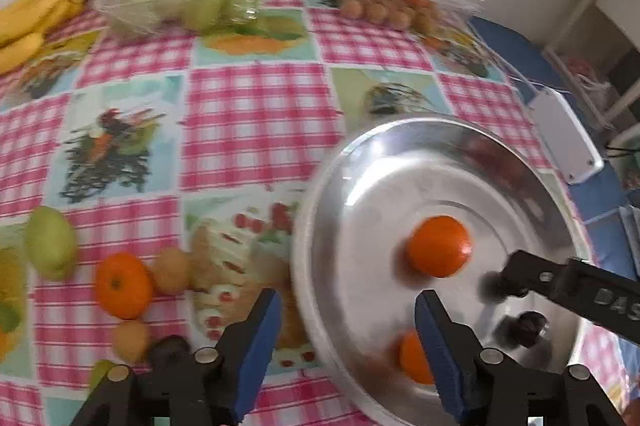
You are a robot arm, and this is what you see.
- Which side of centre would the orange seen at (x=440, y=246) appear on in a copy of this photo wrongly mirrored left-to-right twice, left or right?
- Right.
- When adding a border on one side to centre the orange seen at (x=440, y=246), which side is left without a border, right or left?
- Left.
